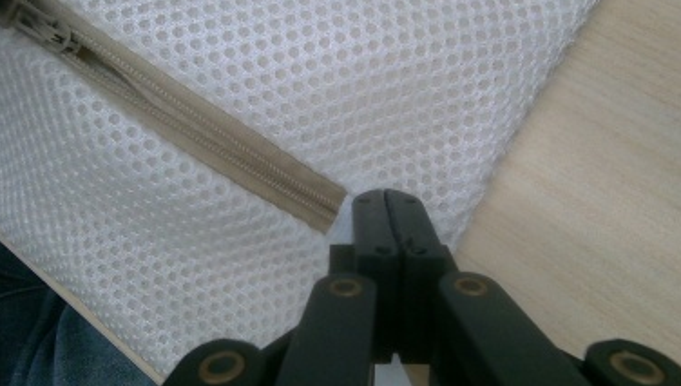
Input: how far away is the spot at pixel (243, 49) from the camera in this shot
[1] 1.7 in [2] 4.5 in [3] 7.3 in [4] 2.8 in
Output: 2
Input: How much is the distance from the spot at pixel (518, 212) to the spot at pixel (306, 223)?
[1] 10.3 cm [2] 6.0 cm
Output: 2
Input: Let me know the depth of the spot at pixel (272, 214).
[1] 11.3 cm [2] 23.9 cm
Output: 1
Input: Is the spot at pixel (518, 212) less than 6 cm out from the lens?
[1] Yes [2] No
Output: 2
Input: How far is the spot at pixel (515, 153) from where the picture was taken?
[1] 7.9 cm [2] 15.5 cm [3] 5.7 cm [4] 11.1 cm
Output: 4
